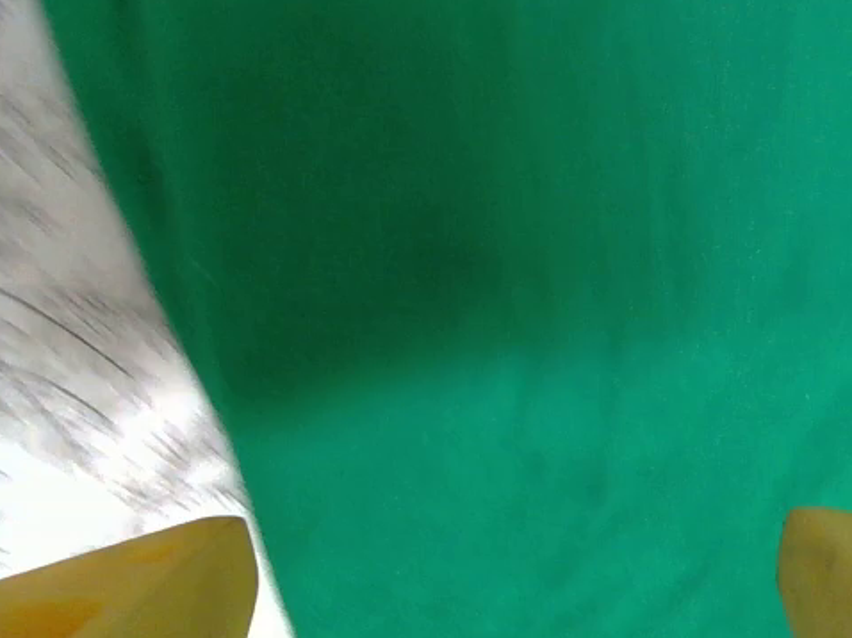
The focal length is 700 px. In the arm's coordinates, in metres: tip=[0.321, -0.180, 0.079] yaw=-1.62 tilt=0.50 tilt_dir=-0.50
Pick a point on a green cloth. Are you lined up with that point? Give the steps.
Green cloth: pixel (598, 212)
Going straight down, the gripper lands at: (451, 444)
Offset right in the image ≈ 0.034 m
Offset up in the image ≈ 0.051 m
Image right, in the arm's axes = (cos(yaw), sin(yaw)) = (cos(-1.62), sin(-1.62)) = (-0.049, -0.999)
Image up, in the arm's axes = (-sin(yaw), cos(yaw)) = (0.999, -0.049)
Move = offset right × image right + offset up × image up = 0.034 × (-0.049, -0.999) + 0.051 × (0.999, -0.049) = (0.049, -0.036) m
Target = tip + move = (0.321, -0.180) + (0.049, -0.036) = (0.370, -0.216) m
Distance to move = √(0.049² + (-0.036)²) = 0.061 m
Lined up (within 0.02 m)? 0.061 ≥ 0.02, so no
